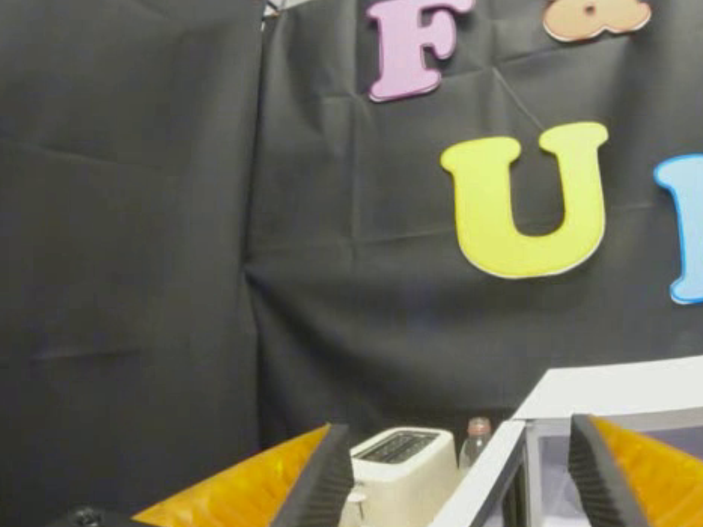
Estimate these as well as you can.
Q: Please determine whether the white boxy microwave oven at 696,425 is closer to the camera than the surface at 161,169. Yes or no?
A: yes
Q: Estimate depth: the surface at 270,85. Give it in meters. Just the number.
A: 1.261
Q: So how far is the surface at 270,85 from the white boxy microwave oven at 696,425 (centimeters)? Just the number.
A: 130.8
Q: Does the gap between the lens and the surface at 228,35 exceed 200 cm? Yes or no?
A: no
